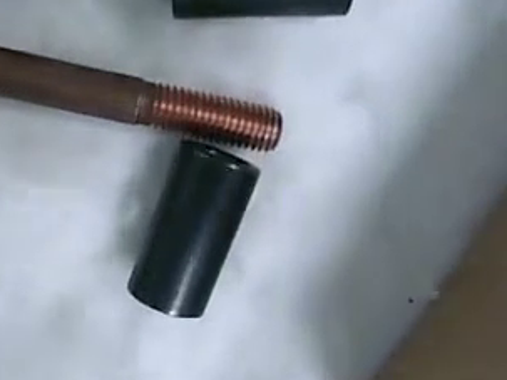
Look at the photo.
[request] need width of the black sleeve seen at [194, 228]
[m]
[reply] 0.017 metres
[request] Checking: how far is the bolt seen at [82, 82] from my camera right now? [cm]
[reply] 15.0 centimetres
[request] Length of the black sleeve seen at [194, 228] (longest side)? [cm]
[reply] 3.5 centimetres
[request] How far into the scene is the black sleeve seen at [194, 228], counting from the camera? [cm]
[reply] 15.2 centimetres
